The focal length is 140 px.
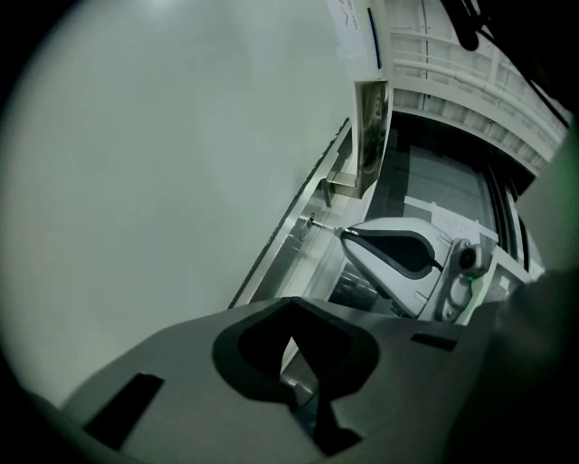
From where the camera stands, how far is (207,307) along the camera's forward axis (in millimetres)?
95

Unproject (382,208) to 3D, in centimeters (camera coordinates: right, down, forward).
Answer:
(47.4, -11.2, 60.7)

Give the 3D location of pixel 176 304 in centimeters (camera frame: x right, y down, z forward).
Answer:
(-7.6, 5.0, 7.1)

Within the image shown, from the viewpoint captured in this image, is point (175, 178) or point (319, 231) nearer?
point (175, 178)

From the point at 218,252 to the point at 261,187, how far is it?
5.9 cm

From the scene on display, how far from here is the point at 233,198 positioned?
0.086 meters

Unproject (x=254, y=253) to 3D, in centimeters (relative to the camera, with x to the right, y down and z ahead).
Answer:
(-3.1, 2.1, 12.3)

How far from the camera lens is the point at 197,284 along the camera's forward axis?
83 mm

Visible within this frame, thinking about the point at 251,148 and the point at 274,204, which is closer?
the point at 251,148

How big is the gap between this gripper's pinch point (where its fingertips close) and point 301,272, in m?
0.091

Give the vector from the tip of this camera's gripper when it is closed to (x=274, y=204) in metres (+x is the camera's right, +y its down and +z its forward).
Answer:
(-0.020, -0.078, 0.013)

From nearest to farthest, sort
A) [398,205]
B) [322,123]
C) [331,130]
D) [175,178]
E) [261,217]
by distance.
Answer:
[175,178] < [261,217] < [322,123] < [331,130] < [398,205]

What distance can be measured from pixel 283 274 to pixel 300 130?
0.158 metres

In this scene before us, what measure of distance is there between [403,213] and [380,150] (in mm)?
678

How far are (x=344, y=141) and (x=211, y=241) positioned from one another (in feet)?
0.734

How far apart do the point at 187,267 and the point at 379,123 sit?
0.583ft

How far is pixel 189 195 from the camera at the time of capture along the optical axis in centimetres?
6.2

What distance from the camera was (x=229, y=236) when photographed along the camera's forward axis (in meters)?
0.094

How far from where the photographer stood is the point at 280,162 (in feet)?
0.355

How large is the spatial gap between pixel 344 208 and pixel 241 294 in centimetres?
20.7

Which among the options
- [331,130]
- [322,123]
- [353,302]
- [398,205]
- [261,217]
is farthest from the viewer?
[398,205]

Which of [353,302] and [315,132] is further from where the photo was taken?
[353,302]

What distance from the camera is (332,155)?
163 millimetres

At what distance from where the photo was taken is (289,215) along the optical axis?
0.472 feet

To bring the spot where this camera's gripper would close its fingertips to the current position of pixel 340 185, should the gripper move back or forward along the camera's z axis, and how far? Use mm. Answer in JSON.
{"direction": "forward", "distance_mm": 54}

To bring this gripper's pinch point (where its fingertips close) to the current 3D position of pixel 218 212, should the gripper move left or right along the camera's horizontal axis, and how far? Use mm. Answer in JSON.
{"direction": "left", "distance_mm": 52}

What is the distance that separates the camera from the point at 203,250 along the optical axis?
0.261ft
